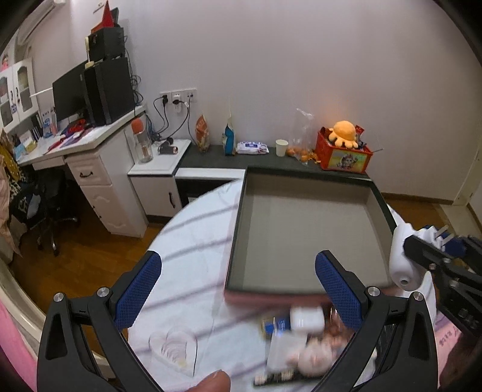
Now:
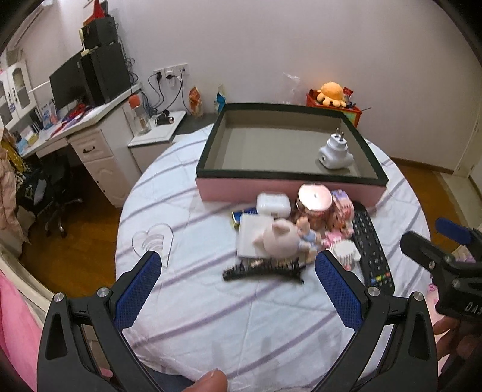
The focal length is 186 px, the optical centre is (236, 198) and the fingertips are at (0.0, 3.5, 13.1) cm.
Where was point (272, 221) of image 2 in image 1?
[306, 341]
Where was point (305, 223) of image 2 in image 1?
[338, 345]
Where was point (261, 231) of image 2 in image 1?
[296, 353]
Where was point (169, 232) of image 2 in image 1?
[192, 340]
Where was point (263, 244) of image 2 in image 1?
[298, 367]
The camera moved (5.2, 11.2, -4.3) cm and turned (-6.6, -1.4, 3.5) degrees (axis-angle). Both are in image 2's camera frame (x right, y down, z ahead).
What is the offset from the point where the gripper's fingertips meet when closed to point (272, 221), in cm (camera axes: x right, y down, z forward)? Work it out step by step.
Match in image 1: (306, 341)
Lens distortion: too large to triangulate
Estimated depth ≈ 21.9 cm
Right of the camera = (x − centre x) × depth ÷ focal length = (272 − 236) × 21.9 ÷ 186 = 4.2 cm
Down from the camera = (y − centre y) × depth ÷ focal length = (221 − 198) × 21.9 ÷ 186 = 2.7 cm
Offset = (right, down, depth) − fingertips = (4.2, 2.7, 21.9) − (0.0, 3.5, 13.1) = (4.2, -0.8, 8.8) cm
Would closing now pinch that exact spot? no
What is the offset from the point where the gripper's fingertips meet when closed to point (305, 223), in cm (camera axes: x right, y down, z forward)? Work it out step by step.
Match in image 1: (338, 345)
Lens distortion: too large to triangulate
Estimated depth ≈ 19.3 cm
Right of the camera ≈ 7.5 cm
Down from the camera ≈ 2.8 cm
Offset = (right, down, depth) − fingertips = (7.5, 2.8, 19.3) − (0.0, 3.5, 13.1) = (7.5, -0.7, 6.2) cm
Would closing now pinch that exact spot? no
